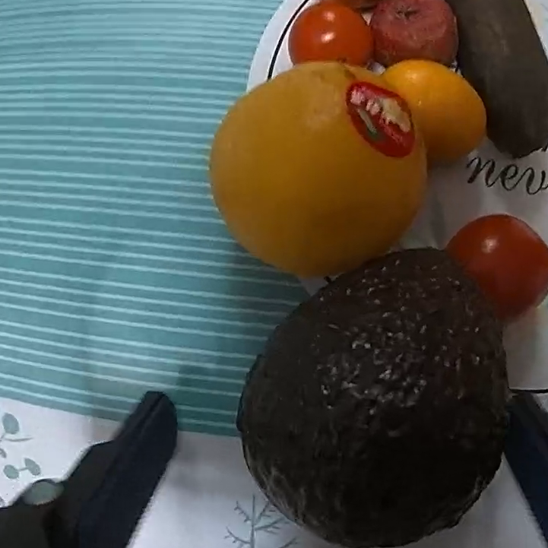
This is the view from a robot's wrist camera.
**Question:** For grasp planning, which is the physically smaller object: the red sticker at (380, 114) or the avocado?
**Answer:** the red sticker

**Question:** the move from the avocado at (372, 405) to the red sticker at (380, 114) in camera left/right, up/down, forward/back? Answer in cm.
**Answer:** right: 0.3 cm / up: 5.7 cm / forward: 1.7 cm

